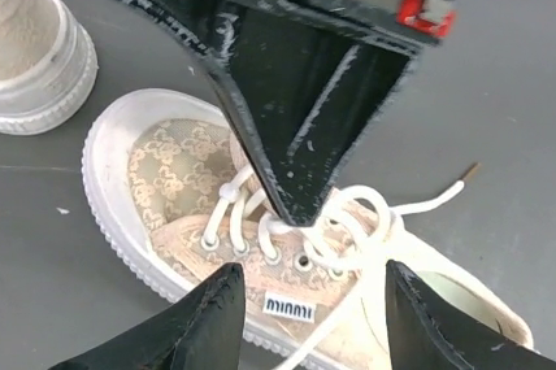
Reading the picture as a north-up map, is the small white side label near x=278, y=305 further north than the shoe near x=174, y=192? No
Imagine looking back at the camera from the far side of the scene. Would the small white side label near x=278, y=305 be on your left or right compared to the shoe near x=174, y=192? Left
If the small white side label near x=278, y=305 and the shoe near x=174, y=192 swapped places, which one would move leftward in the picture, the shoe near x=174, y=192 or the small white side label near x=278, y=305? The small white side label
Once the picture is rotated 180 degrees, which would have the smaller top-origin y pixel value, the shoe near x=174, y=192 or the small white side label near x=278, y=305? The small white side label
